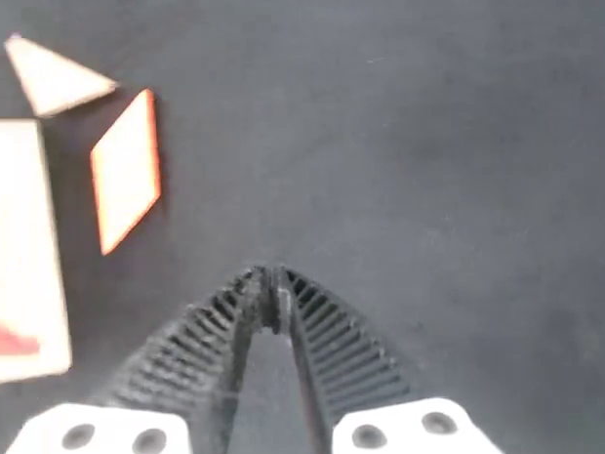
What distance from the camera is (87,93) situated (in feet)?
0.652

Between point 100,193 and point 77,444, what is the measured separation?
147mm

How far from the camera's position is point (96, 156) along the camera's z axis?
7.81 inches

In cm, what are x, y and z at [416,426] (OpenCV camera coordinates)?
(1.9, 3.3, 7.6)

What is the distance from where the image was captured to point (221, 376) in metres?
0.090

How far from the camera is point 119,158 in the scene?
0.198m

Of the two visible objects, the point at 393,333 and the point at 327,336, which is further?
the point at 393,333

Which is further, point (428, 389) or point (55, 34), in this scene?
point (55, 34)

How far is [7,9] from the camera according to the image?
0.198m

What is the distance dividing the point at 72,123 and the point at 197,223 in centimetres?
7.3

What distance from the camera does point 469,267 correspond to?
0.703 feet

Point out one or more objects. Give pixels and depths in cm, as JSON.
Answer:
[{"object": "orange parallelogram", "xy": [128, 171], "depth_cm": 19.9}, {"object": "tan triangle", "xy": [54, 73], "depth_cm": 19.7}]

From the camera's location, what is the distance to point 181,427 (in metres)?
0.074

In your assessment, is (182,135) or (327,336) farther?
(182,135)

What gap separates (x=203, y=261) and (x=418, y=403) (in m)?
0.151

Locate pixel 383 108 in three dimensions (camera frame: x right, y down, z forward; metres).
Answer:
(0.038, -0.055, 0.204)

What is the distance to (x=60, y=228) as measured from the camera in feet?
0.695
